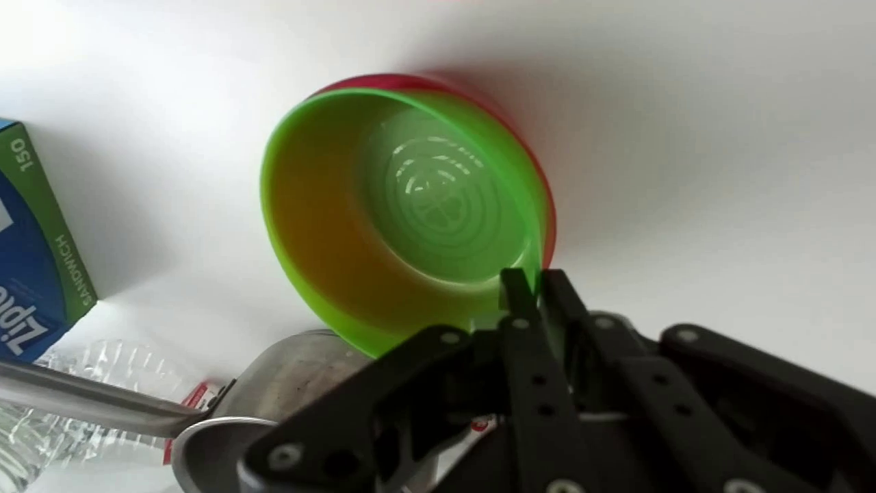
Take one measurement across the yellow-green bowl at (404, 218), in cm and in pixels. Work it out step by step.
Actual span ≈ 11.8 cm
Opposite edges: (271, 242), (541, 169)
Span in the image = √((541 − 271)² + (242 − 169)²) = 280 px
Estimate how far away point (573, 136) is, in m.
0.212
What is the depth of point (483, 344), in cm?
12.8
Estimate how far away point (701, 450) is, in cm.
7.7
